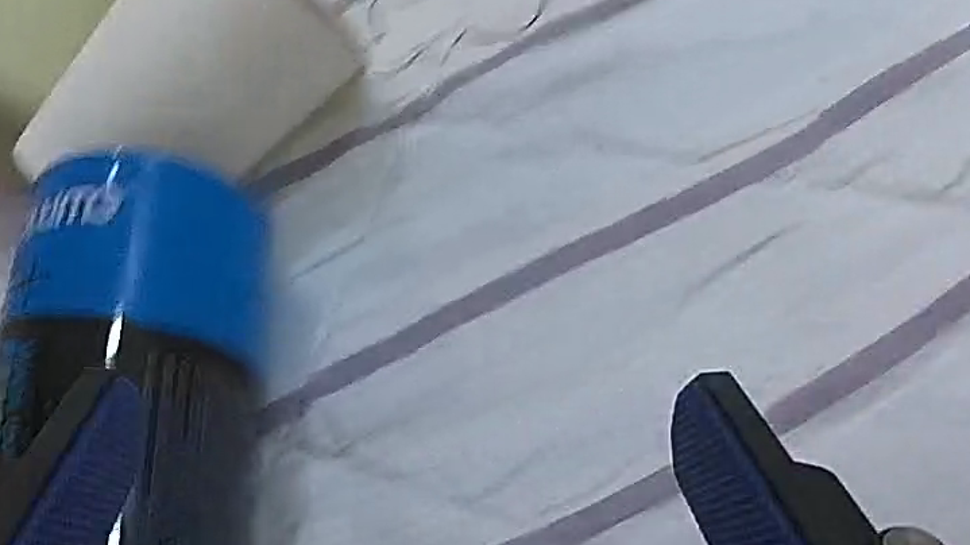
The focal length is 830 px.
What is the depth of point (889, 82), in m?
0.201
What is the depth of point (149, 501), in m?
0.158
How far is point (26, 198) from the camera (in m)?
0.282
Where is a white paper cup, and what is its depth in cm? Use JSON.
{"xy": [219, 50], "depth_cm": 22.1}
